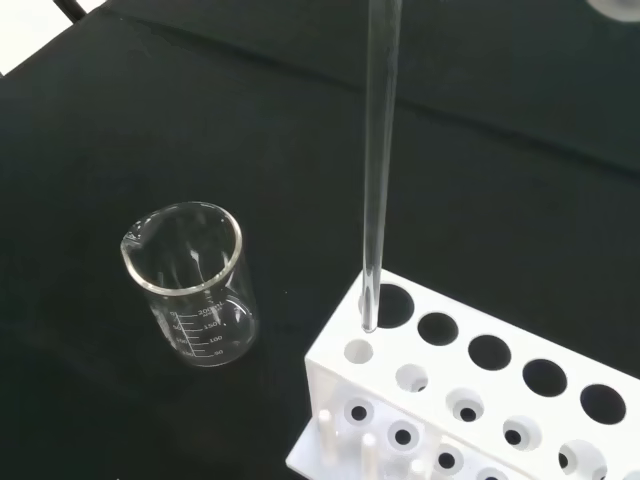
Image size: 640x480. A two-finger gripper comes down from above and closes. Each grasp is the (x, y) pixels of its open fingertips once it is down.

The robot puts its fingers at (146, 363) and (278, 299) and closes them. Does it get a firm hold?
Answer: No

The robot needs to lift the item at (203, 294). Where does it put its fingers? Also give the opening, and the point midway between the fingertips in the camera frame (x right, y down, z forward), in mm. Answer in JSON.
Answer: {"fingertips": [[122, 299], [261, 248]], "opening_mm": 90, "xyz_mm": [-81, 20, 382]}

